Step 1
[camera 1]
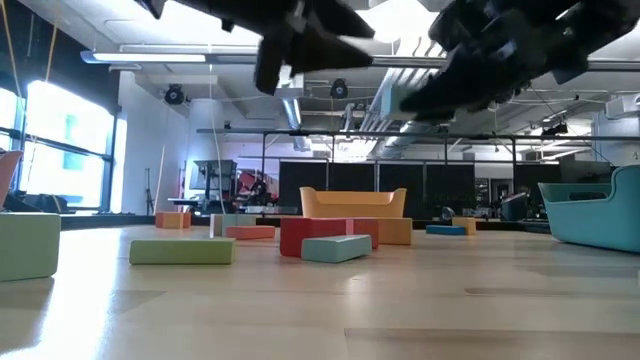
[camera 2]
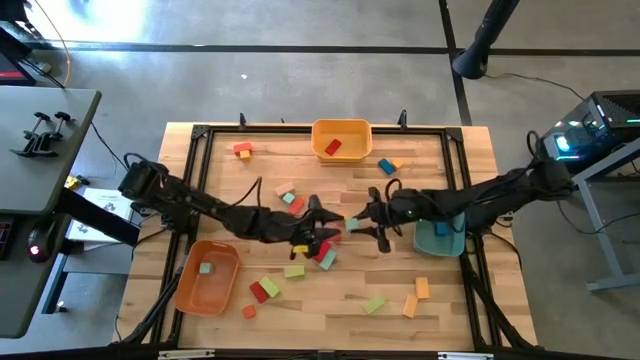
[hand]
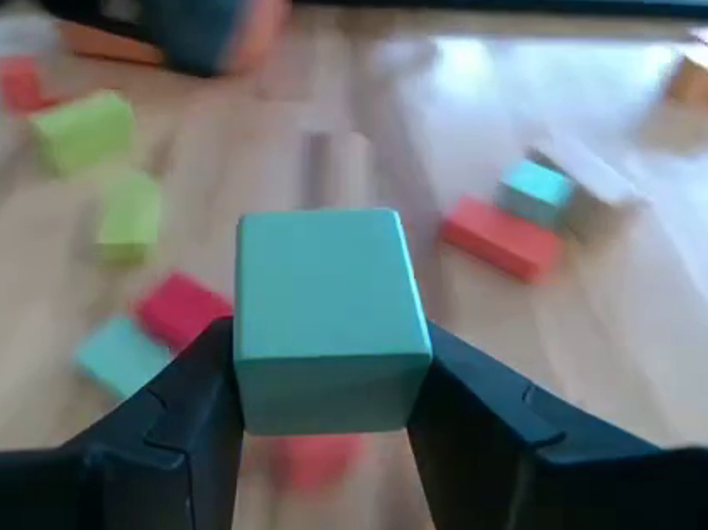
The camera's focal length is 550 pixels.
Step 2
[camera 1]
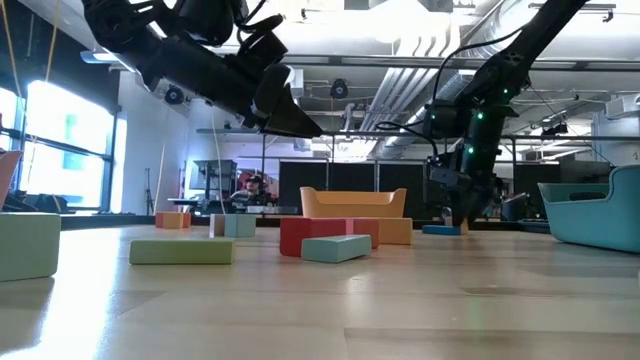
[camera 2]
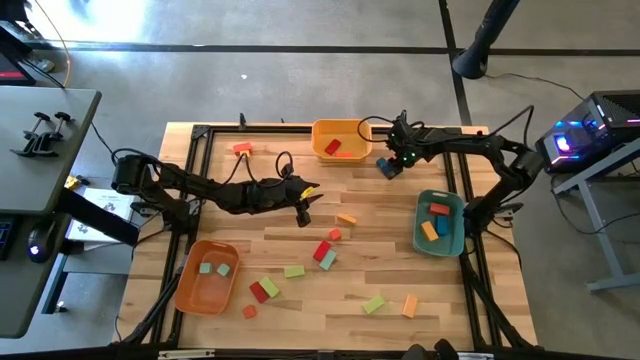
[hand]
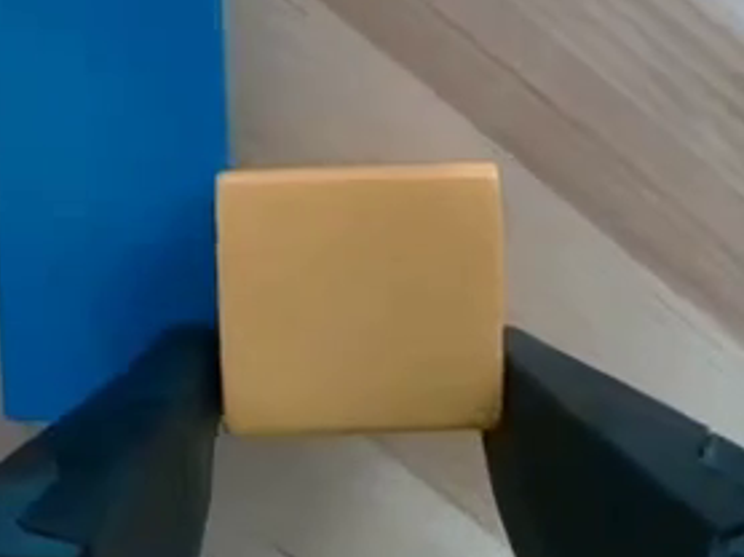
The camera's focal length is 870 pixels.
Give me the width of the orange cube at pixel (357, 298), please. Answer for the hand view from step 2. Approximately 3.0 centimetres.
